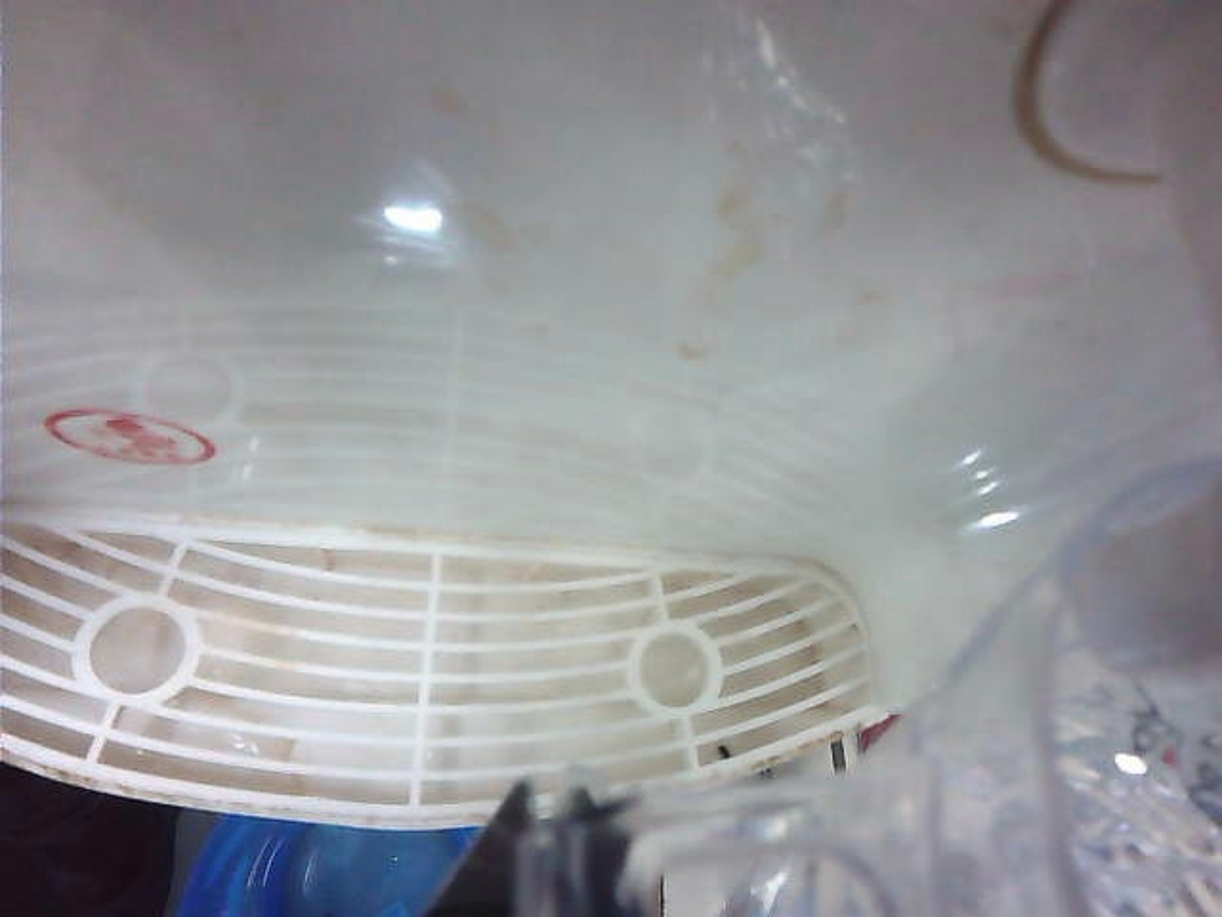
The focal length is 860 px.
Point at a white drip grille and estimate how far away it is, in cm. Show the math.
Location: (442, 669)
Edge pixels: (424, 827), (438, 539)
Apparent span = sqrt((438 - 424)**2 + (827 - 539)**2) = 288 px
Real span ~ 6.4 cm
Distance = focal length * real span / apparent span = 860 * 6.4 / 288 = 19.1 cm
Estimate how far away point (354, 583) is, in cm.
20.4
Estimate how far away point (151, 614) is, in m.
0.192
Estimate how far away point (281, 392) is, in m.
0.133
